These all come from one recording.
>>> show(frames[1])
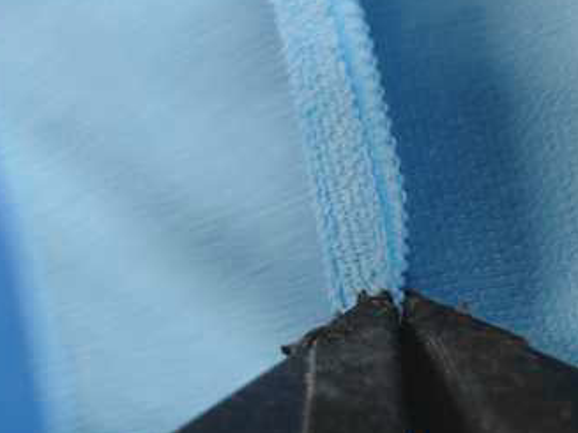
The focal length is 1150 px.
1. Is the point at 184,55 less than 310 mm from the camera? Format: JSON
{"answer": true}
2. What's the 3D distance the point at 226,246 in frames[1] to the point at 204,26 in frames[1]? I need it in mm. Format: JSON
{"answer_mm": 43}
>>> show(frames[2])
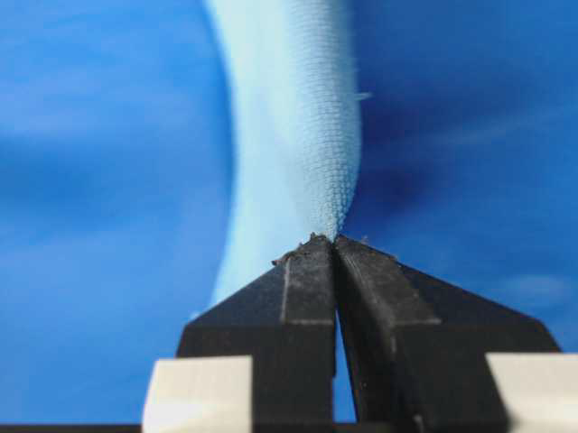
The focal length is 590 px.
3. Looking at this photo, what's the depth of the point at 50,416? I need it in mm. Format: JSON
{"answer_mm": 329}
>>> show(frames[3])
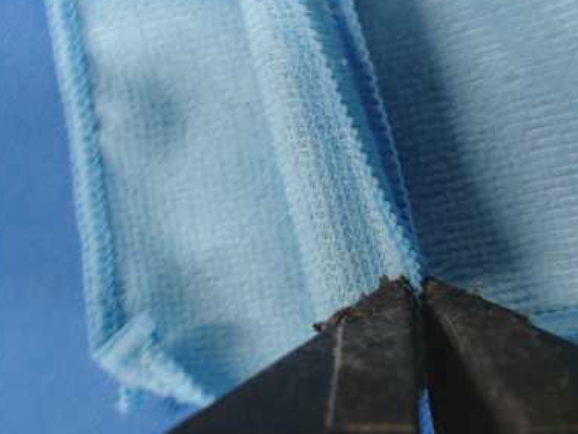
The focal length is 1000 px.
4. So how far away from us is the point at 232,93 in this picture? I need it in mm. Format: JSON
{"answer_mm": 195}
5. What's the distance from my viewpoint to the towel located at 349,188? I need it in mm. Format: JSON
{"answer_mm": 175}
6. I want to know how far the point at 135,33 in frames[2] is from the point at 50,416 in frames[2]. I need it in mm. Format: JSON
{"answer_mm": 235}
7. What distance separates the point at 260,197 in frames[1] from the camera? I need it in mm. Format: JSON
{"answer_mm": 212}
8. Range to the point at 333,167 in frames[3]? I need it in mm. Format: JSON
{"answer_mm": 176}
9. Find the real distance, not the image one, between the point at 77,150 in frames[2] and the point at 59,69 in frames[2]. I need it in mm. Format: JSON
{"answer_mm": 59}
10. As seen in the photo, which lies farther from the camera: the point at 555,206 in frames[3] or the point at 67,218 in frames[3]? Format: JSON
{"answer": "point at 67,218 in frames[3]"}
